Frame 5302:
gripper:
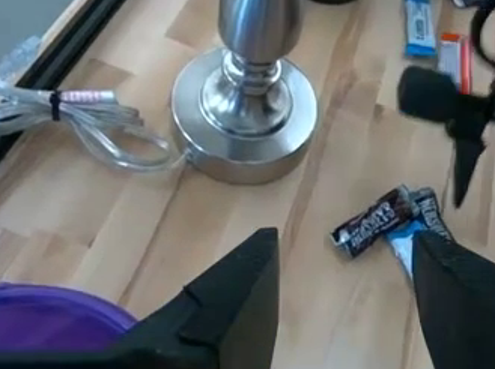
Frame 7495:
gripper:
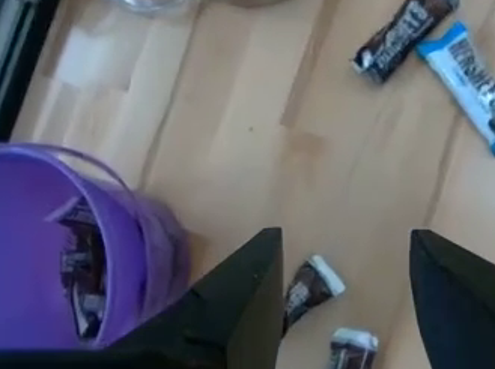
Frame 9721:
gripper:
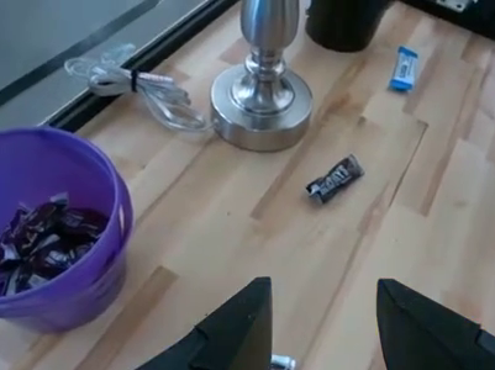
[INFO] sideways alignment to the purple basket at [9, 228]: Left: 0.257 m
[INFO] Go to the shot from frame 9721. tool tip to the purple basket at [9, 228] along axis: 0.228 m
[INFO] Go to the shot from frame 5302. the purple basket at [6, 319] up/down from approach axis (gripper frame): Down: 0.102 m
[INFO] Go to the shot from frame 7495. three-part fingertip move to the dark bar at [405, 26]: Right: 0.057 m, up: 0.032 m and forward: 0.241 m
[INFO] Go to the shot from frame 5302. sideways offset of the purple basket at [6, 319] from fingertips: Left: 0.162 m
